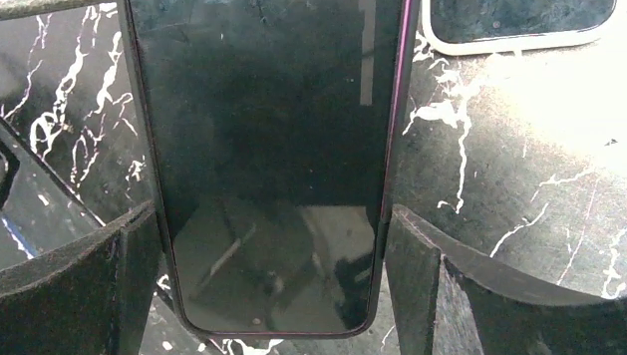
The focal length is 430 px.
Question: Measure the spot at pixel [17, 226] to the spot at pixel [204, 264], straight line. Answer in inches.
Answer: About 11.3 inches, straight-line.

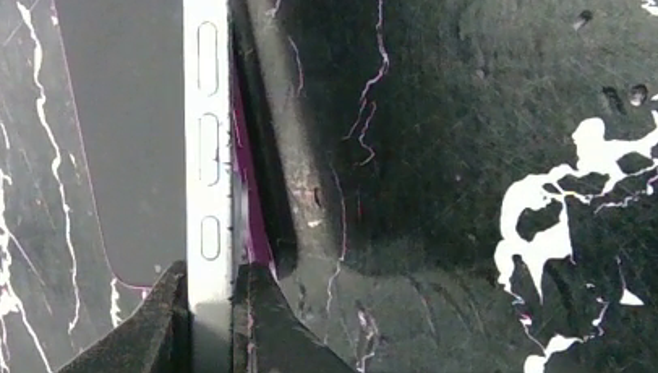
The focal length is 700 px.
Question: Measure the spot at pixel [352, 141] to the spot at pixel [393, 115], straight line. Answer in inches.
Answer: About 0.5 inches, straight-line.

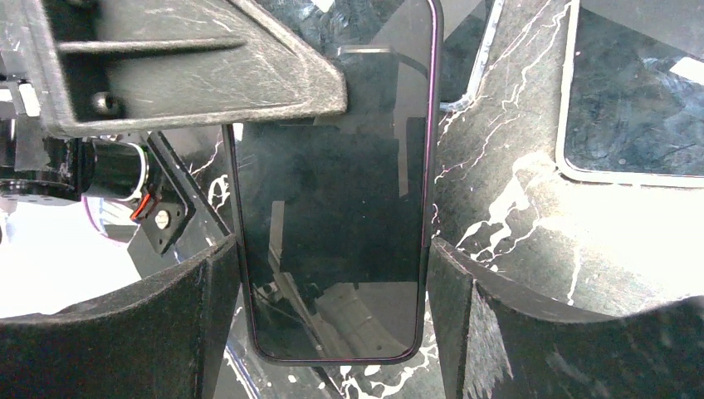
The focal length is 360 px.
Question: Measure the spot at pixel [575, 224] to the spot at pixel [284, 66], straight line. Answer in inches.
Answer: About 7.1 inches, straight-line.

